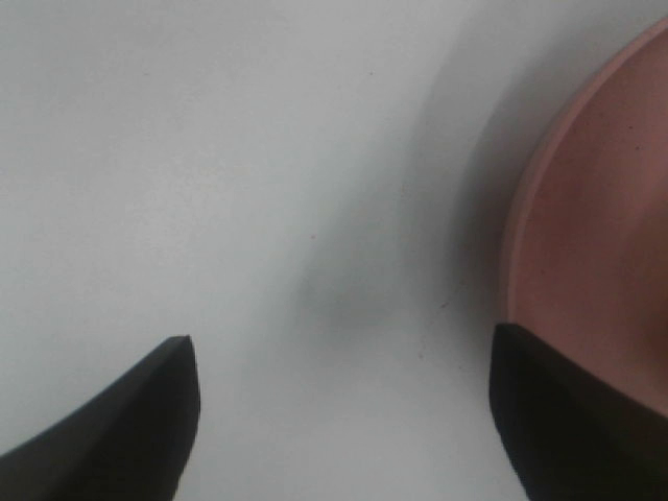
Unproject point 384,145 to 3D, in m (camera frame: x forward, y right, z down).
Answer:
(0.203, 0.019, -0.034)

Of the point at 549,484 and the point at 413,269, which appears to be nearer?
the point at 549,484

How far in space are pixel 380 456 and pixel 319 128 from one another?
0.13 meters

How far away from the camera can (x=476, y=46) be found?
0.656ft

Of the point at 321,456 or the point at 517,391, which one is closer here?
the point at 517,391

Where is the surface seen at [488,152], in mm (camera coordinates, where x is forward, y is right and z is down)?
(203, 60, -31)

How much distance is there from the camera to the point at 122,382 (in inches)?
3.73

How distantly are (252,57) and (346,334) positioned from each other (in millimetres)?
114

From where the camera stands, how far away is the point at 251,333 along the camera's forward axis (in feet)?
0.69

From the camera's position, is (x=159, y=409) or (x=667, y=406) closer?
(x=159, y=409)

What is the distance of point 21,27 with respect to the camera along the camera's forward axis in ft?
0.66

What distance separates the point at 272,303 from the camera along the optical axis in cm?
20.8

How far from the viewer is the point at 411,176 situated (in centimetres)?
20.4

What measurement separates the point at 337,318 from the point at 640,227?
12.2 centimetres

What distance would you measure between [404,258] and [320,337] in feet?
0.15

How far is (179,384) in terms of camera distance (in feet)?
0.35

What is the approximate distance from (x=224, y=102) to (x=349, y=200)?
0.06 metres

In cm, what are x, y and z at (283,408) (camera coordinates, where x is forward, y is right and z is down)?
(21.2, -2.1, 7.1)

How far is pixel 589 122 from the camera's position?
191 millimetres

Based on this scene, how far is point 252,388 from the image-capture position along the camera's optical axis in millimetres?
211

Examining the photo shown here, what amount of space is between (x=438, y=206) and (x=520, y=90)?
0.05m
